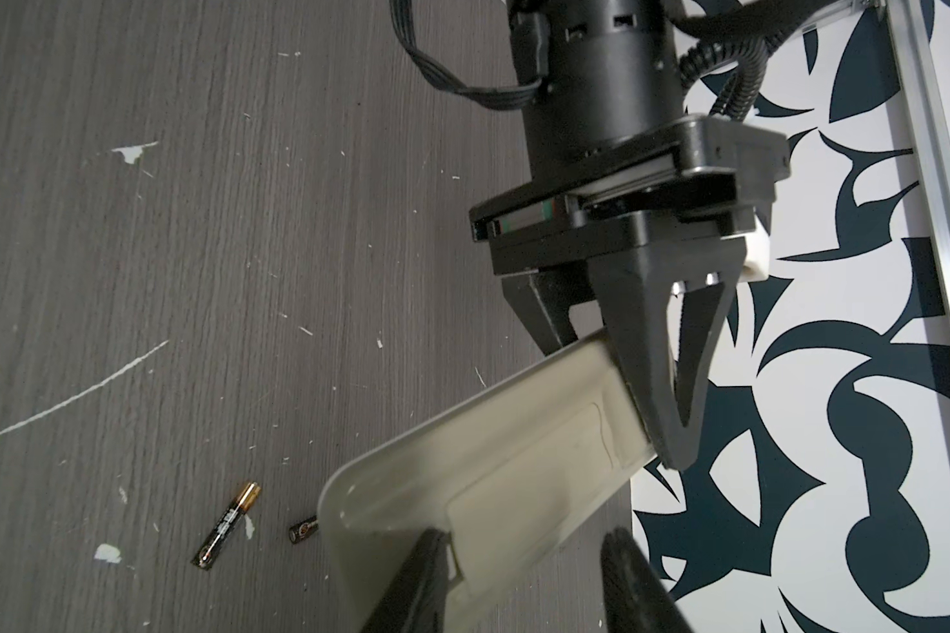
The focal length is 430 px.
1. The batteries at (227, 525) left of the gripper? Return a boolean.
True
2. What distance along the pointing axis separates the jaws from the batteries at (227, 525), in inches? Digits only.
4.1
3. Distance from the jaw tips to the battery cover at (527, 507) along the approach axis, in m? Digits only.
0.018
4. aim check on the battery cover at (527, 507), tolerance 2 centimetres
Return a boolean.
True
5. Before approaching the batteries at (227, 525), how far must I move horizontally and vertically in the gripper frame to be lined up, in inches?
left 6.6, then down 5.0
